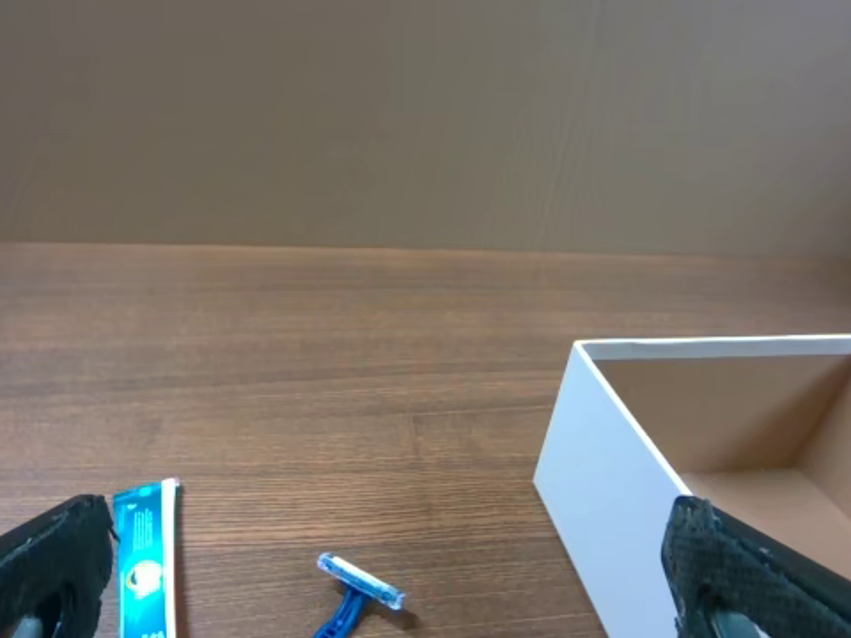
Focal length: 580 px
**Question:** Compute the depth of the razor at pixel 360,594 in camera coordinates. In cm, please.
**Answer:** 26.6 cm

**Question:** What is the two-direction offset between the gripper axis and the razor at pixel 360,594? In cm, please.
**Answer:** 1.4 cm to the left, 15.9 cm down

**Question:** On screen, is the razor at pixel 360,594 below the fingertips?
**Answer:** yes

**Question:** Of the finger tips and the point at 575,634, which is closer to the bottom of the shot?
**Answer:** the point at 575,634

